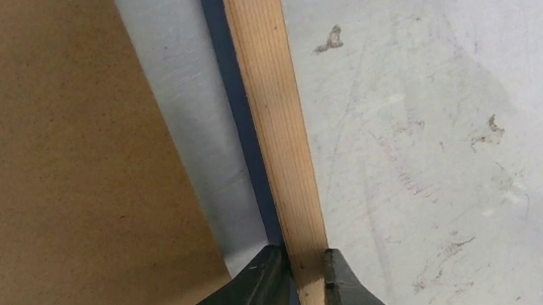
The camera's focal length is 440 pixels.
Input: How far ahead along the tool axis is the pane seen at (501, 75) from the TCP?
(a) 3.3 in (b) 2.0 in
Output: a
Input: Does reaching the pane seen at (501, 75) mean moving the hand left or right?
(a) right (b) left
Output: a
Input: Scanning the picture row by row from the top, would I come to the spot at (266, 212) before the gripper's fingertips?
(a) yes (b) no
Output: a
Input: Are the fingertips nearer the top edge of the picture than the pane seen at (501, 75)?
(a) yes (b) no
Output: b
